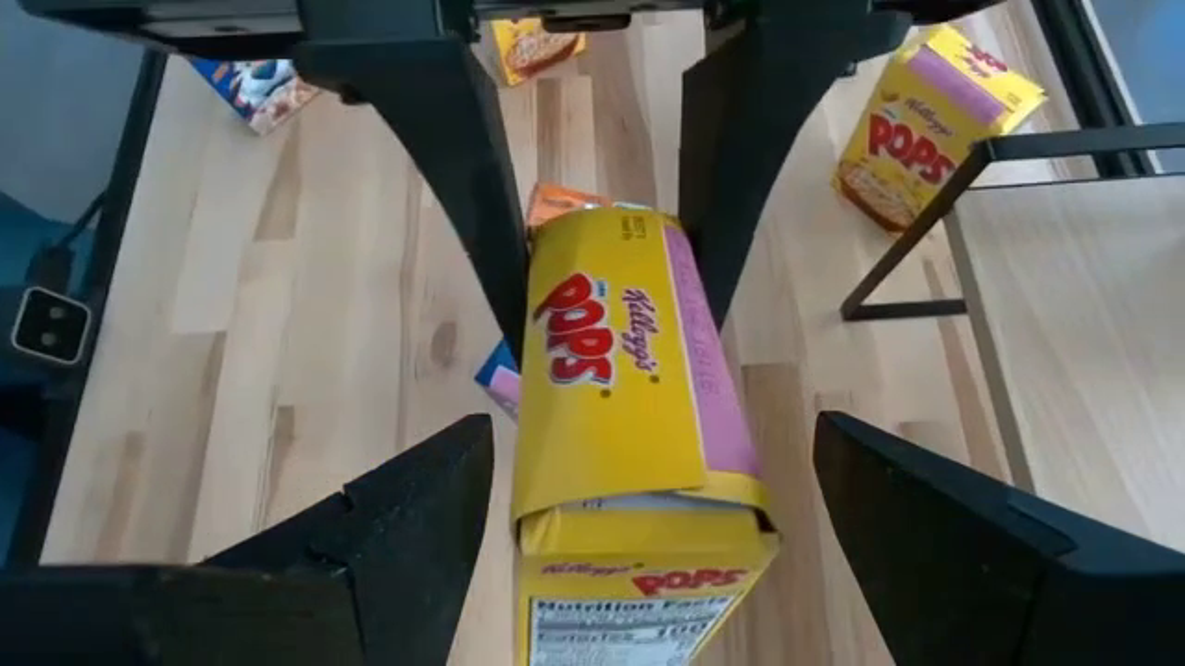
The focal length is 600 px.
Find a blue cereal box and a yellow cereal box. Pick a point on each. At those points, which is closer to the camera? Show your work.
Blue cereal box: at (261, 86), depth ≈ 45.4 cm
Yellow cereal box: at (952, 100), depth ≈ 31.5 cm
Comparison: 31.5 < 45.4
Answer: yellow cereal box
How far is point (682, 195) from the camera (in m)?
0.142
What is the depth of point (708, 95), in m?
0.123
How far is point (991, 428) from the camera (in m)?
0.374
